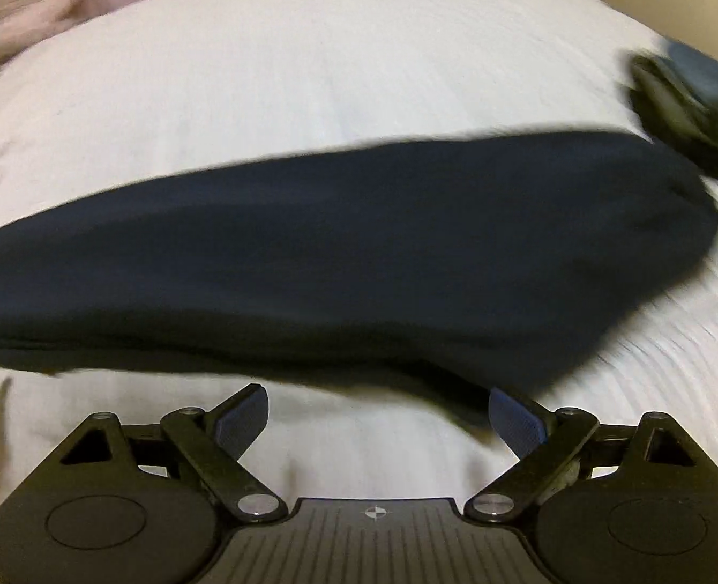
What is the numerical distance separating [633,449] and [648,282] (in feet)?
0.775

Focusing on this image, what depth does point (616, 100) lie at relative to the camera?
17.53 inches

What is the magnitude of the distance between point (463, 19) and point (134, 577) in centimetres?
78.0

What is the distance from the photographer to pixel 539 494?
0.059 metres

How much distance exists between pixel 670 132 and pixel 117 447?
1.910 ft

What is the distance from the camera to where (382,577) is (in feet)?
0.142

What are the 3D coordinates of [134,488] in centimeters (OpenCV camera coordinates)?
(-4.1, 3.5, 5.7)

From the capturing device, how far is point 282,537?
2.01 inches

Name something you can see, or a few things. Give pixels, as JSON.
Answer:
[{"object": "long navy garment", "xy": [355, 243]}, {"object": "white ribbed bedspread", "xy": [323, 82]}]

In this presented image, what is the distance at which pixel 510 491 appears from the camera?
0.197 feet

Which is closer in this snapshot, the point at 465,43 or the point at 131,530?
the point at 131,530

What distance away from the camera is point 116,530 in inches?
1.78

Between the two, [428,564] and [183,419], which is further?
[183,419]

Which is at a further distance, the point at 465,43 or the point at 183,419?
the point at 465,43

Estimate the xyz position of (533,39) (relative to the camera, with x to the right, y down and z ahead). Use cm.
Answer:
(29.2, -43.3, 53.3)

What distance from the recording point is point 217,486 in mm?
63

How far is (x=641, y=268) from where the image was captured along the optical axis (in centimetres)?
23.7
